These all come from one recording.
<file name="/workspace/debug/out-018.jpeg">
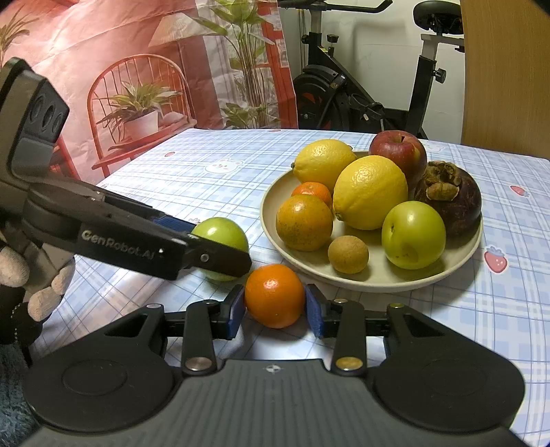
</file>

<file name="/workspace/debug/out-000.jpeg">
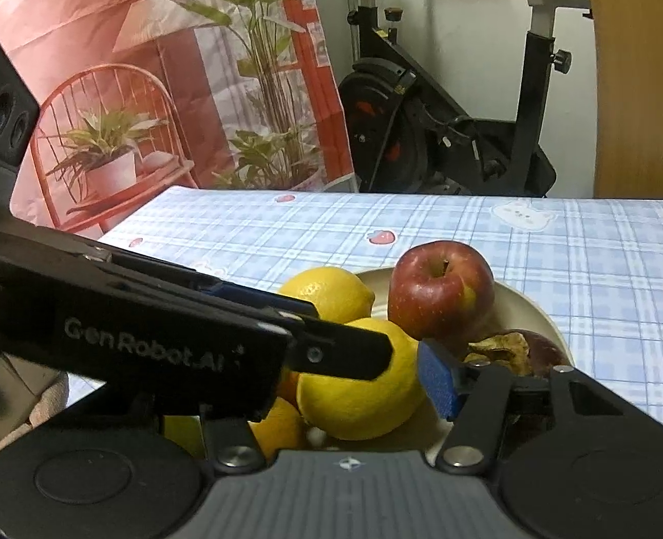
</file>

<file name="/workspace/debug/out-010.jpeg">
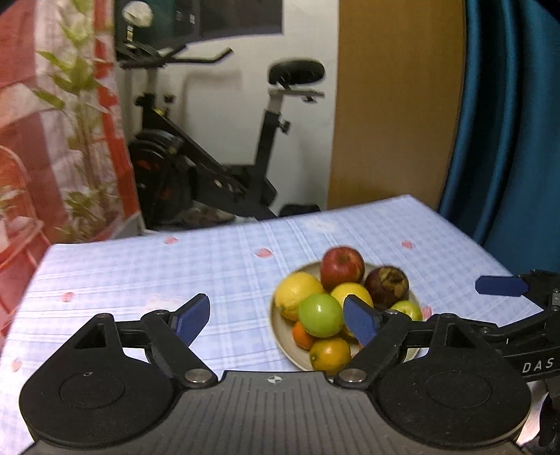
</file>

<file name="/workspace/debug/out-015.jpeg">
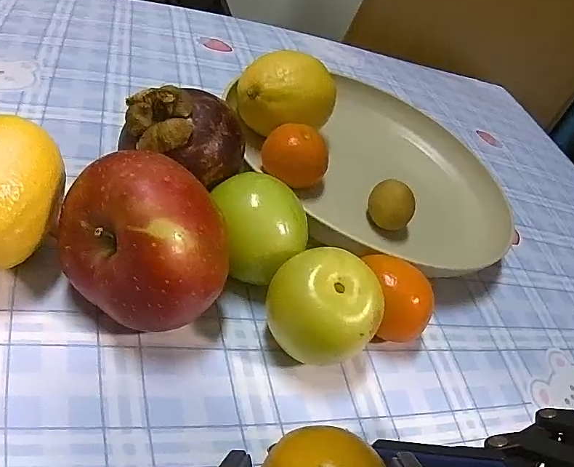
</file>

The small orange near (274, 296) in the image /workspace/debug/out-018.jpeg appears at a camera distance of 0.124 m.
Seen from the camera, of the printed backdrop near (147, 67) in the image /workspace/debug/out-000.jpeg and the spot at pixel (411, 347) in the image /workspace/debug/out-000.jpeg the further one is the printed backdrop near (147, 67) in the image /workspace/debug/out-000.jpeg.
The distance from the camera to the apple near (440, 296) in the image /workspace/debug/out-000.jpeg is 0.182 m.
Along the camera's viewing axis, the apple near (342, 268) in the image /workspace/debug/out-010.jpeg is 0.289 m out.
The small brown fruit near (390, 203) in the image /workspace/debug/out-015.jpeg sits 0.287 m from the camera.
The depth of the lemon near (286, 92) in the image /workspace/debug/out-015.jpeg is 0.290 m.
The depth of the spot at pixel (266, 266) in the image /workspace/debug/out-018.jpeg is 0.139 m.
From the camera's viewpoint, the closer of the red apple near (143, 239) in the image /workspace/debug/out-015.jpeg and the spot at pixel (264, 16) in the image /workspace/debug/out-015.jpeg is the red apple near (143, 239) in the image /workspace/debug/out-015.jpeg.
